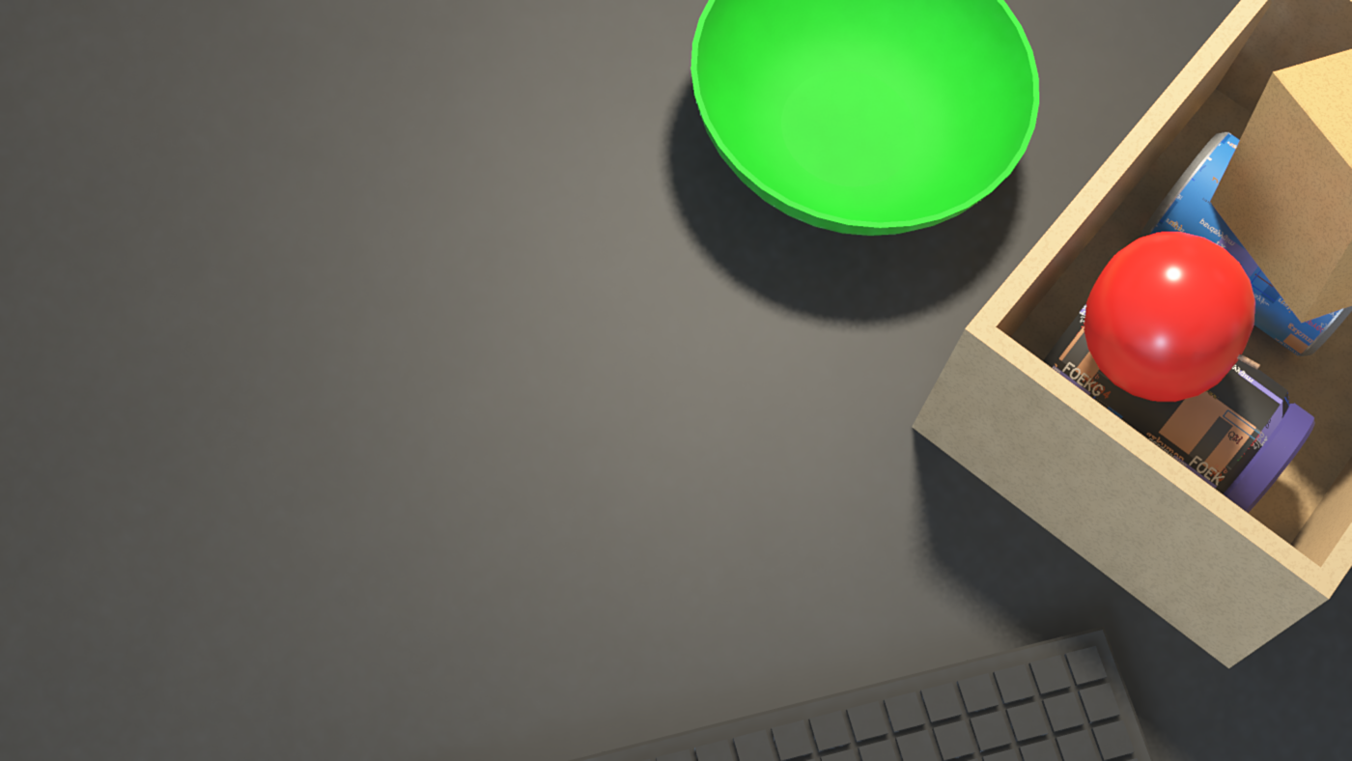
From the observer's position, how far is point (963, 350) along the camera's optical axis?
0.84 meters

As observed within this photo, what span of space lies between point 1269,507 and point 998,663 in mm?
179

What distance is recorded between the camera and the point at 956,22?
1005 mm

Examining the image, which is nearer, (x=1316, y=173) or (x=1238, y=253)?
(x=1316, y=173)

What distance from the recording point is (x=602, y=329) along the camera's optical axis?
94.5 cm

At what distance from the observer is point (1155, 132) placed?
882mm

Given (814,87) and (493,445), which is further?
(814,87)

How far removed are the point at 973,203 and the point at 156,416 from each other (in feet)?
1.42

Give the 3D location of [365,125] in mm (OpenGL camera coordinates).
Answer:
(-171, 141, -983)

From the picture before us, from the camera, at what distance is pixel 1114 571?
2.967ft

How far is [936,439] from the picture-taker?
93.0 centimetres

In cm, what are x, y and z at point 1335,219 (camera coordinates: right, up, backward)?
(30.9, 7.5, -83.7)

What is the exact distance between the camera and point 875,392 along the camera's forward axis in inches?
37.16

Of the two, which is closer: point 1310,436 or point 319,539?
point 319,539

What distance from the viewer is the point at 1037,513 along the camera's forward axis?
2.999ft

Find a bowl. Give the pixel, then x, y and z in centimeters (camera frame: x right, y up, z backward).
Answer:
[866, 105], at (10.8, 15.6, -101.1)

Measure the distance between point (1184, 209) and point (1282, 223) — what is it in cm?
6.6

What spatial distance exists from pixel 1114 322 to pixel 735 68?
28.7 centimetres
